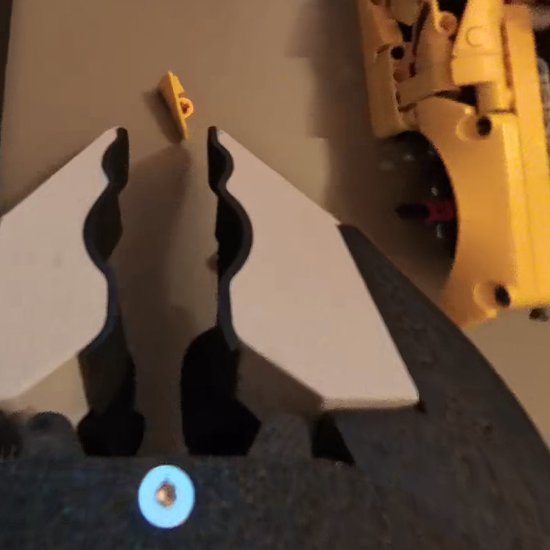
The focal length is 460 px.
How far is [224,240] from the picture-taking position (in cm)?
10.9

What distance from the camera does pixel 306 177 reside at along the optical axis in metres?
0.17

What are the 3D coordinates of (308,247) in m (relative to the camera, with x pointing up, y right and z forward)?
(0.006, 0.006, 0.093)

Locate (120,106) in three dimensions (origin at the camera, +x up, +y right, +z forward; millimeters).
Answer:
(60, -54, 147)

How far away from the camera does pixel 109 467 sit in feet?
0.18

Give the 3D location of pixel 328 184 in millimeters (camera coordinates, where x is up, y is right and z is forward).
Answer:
(35, 19, 176)

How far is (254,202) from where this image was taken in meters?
0.10

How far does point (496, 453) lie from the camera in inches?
2.75

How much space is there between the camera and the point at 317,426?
0.07m

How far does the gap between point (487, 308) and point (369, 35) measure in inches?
3.98

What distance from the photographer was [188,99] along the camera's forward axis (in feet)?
0.51

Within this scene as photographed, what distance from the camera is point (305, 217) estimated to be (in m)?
0.10

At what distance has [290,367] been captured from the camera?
0.07 meters

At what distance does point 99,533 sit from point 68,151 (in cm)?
12.7
